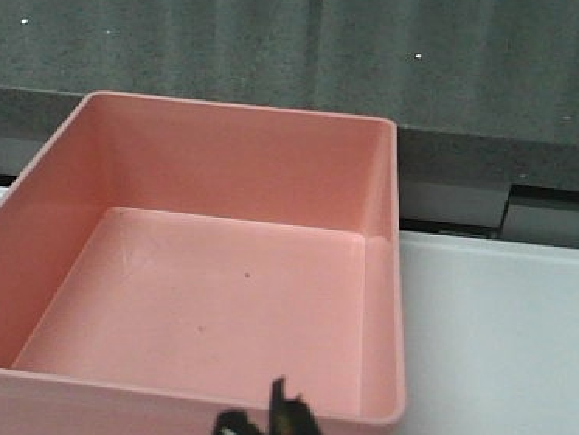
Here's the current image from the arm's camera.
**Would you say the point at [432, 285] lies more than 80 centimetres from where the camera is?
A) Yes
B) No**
B

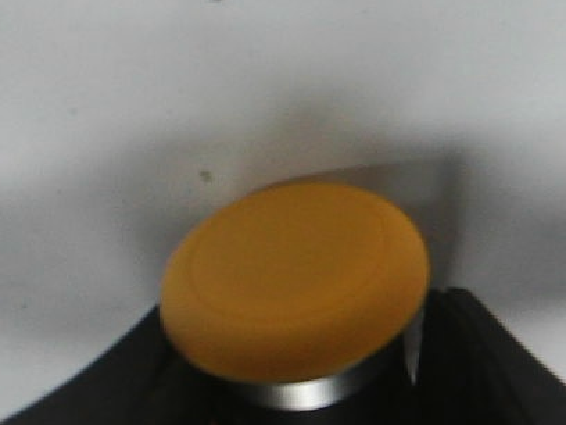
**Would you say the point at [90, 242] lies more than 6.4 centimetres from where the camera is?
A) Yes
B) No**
A

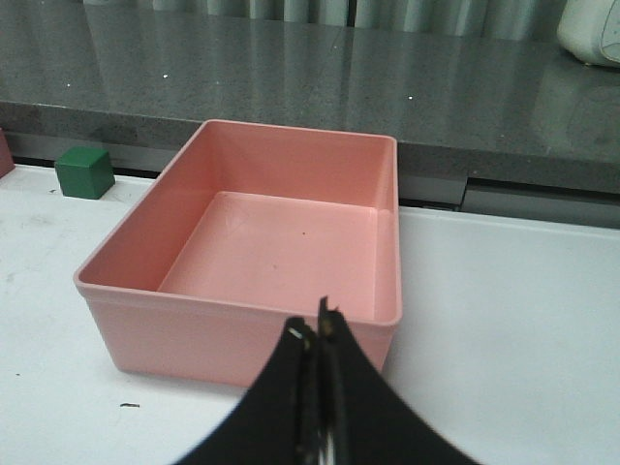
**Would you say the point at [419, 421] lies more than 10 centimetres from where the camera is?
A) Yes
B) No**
B

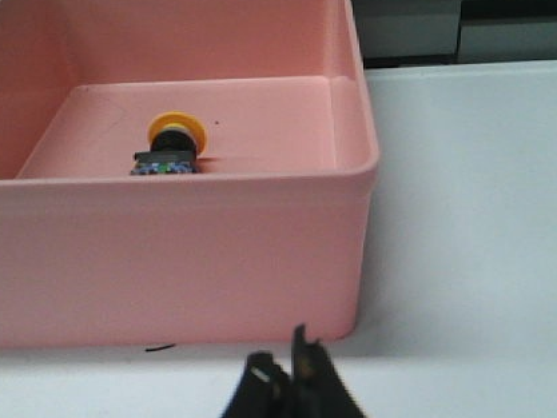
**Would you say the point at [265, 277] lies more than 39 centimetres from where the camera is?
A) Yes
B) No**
B

